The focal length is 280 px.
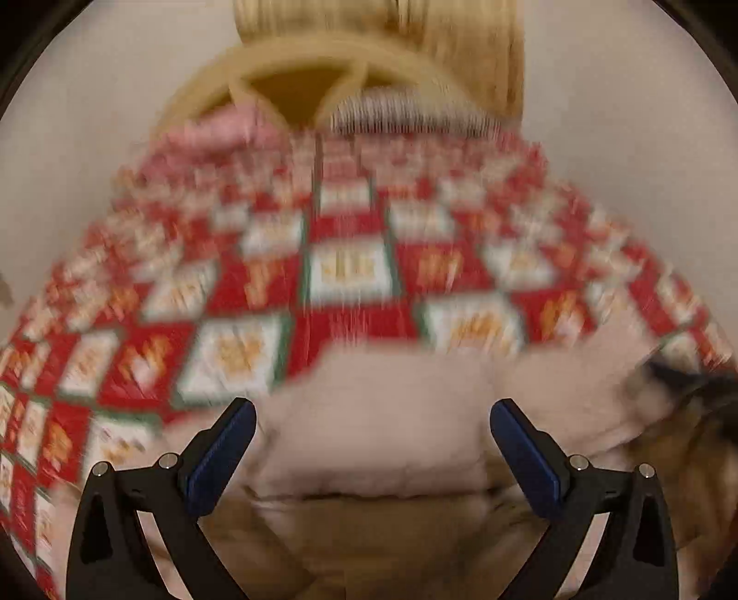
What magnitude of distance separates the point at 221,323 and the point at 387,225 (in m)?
0.222

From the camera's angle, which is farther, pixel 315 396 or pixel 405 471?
pixel 315 396

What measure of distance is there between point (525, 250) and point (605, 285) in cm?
11.7

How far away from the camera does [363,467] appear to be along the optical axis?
122 mm

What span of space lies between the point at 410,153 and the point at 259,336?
2.224ft

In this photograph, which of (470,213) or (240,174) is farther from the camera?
(240,174)

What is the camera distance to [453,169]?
553 mm

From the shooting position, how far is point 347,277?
26.0 centimetres

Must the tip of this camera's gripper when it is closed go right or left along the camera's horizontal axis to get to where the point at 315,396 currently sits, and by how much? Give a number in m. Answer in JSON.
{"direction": "left", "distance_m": 0.031}

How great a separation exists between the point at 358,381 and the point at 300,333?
0.247ft

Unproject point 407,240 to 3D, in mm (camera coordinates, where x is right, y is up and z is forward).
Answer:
(40, 86, 309)

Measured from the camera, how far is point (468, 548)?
0.091m

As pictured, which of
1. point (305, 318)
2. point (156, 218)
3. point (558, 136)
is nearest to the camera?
point (305, 318)

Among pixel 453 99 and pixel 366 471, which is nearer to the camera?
pixel 366 471

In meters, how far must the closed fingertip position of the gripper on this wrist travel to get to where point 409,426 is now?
0.027

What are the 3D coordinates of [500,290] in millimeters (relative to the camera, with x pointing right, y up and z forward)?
(121, 26, 249)

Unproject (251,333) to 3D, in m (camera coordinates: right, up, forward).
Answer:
(-0.095, -0.012, 0.212)

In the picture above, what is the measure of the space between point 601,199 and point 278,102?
5.958 feet

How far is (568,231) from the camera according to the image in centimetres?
36.2

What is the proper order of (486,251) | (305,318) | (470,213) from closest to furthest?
(305,318), (486,251), (470,213)

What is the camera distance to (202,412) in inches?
6.29

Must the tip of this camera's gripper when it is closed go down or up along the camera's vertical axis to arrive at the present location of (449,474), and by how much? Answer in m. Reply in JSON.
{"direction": "down", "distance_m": 0.039}

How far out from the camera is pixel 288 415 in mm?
148

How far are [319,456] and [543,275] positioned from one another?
0.924 feet

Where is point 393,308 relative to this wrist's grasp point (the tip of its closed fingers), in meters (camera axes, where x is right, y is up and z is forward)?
(0.018, 0.042, 0.099)

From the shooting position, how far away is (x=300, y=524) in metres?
0.105

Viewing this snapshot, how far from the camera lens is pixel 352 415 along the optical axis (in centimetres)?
14.2
